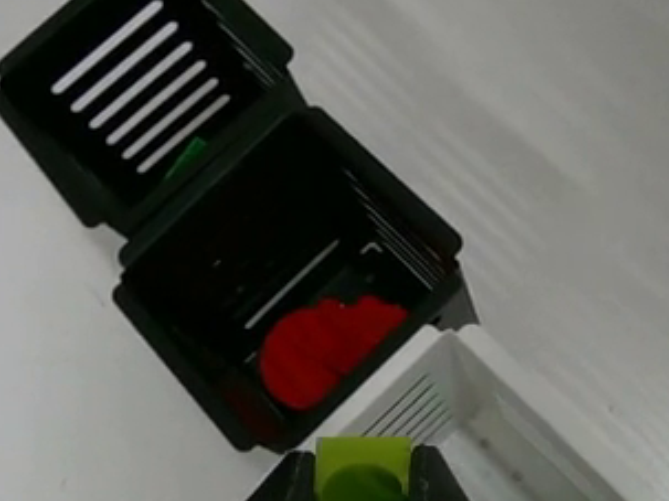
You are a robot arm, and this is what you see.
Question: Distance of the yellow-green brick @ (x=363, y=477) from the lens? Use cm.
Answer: Around 13.9cm

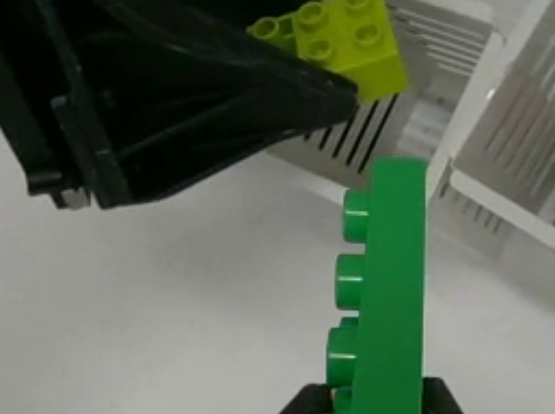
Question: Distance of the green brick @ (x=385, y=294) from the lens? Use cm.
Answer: Around 12.9cm

